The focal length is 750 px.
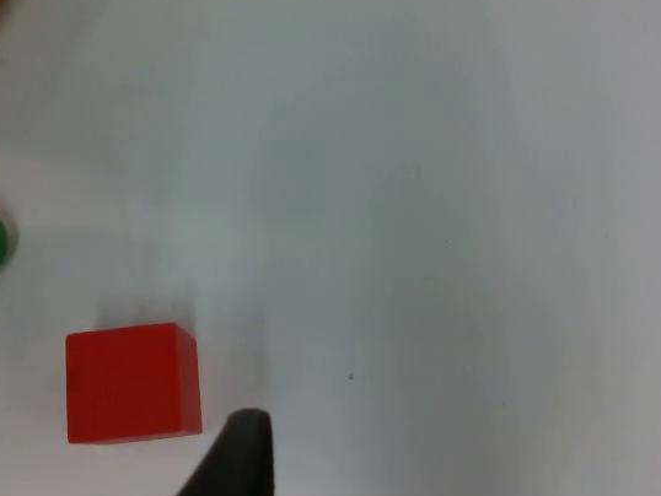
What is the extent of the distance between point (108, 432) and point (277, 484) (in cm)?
8.8

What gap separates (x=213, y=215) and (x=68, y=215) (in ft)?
0.26

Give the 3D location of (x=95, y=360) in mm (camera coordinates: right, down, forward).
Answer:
(-104, 50, 328)

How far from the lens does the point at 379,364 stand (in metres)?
0.38

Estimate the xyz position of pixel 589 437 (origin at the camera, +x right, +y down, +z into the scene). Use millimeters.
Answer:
(124, 92, 367)

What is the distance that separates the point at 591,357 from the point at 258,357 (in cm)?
16.6

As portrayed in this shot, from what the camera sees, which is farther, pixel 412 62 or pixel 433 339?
pixel 412 62

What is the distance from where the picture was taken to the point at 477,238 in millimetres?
396

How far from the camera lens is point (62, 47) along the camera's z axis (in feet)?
1.42

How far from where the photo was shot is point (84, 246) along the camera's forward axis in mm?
397

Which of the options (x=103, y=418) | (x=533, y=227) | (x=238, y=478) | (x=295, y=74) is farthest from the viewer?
(x=295, y=74)

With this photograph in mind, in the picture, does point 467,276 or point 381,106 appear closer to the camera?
point 467,276

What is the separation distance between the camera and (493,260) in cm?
39.3

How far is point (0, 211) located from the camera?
0.40 m

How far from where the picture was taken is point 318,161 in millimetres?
410

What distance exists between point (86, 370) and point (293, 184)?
14.7 centimetres

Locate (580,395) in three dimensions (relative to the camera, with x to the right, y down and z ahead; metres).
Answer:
(0.122, 0.073, 0.373)

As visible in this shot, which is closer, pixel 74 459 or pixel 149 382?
pixel 149 382

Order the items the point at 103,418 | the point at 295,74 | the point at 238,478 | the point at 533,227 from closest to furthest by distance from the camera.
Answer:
1. the point at 238,478
2. the point at 103,418
3. the point at 533,227
4. the point at 295,74

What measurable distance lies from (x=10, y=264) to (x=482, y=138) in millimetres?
262

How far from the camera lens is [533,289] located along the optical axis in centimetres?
38.8

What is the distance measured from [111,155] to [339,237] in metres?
0.14

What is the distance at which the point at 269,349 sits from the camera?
38.0cm
